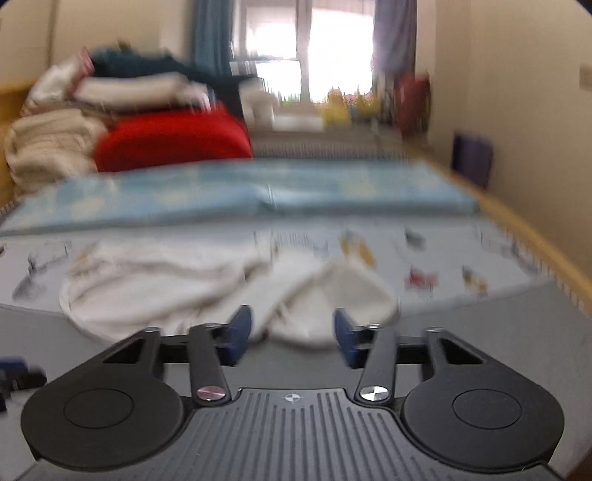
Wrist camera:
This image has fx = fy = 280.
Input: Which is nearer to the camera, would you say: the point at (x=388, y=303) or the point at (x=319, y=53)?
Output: The point at (x=388, y=303).
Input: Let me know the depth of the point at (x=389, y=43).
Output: 141.5 centimeters.
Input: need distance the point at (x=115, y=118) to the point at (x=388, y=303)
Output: 105.6 centimeters.
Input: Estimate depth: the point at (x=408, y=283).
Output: 46.2 centimeters.
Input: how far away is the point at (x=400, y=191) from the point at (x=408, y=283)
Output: 47.1 centimeters.
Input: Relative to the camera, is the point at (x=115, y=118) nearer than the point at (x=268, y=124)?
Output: Yes.
